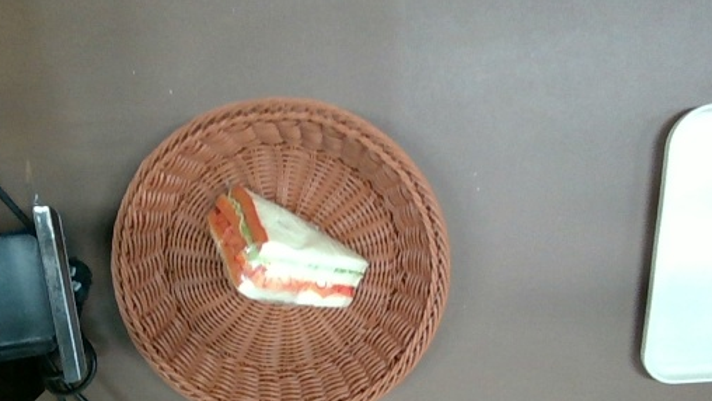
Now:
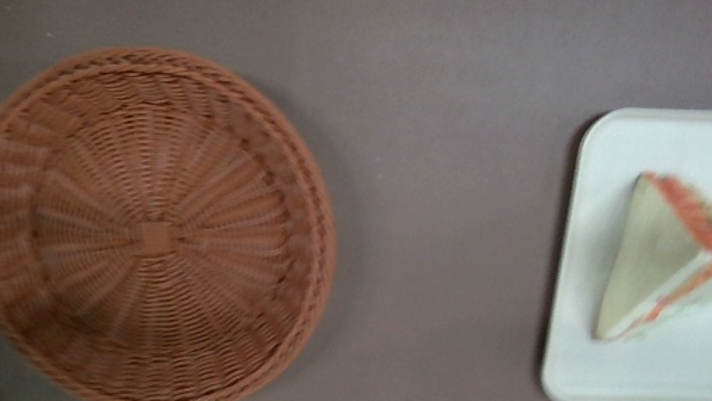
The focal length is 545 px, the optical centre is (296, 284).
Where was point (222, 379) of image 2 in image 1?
[348, 388]
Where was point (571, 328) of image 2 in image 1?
[667, 311]
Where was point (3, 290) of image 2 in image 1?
[149, 325]
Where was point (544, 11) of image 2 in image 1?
[624, 22]
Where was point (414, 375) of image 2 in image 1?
[519, 368]
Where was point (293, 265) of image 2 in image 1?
[406, 277]
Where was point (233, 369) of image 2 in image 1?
[359, 377]
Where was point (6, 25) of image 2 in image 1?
[133, 88]
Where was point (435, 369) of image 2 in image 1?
[539, 361]
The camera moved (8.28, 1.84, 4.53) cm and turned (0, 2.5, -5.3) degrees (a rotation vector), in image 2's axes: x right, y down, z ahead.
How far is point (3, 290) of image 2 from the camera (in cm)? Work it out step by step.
Same point in image 1: (149, 325)
Lens distortion: small
Without the rotation = (149, 325) rotated by (0, -2.5, 5.3) degrees = (120, 310)
Shift in x = 120 - 3 = 117 px
Pixels from centre = 120 - 296 = -176 px
Depth = (focal length * move right - pixels from centre * move ahead) / shift = (545 * 8.28 - (-176) * 4.53) / 117 = (4512.6 - (-797.28)) / 117 = 5309.88 / 117 = 45.4 cm
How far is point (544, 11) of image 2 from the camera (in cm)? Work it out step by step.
Same point in image 1: (624, 22)
Lens distortion: small
Without the rotation = (624, 22) rotated by (0, -2.5, 5.3) degrees = (614, 58)
Shift in x = 614 - 544 = 70 px
Pixels from centre = 614 - 296 = 318 px
Depth = (focal length * move right - pixels from centre * move ahead) / shift = (545 * 8.28 - 318 * 4.53) / 70 = (4512.6 - 1440.54) / 70 = 3072.06 / 70 = 43.9 cm
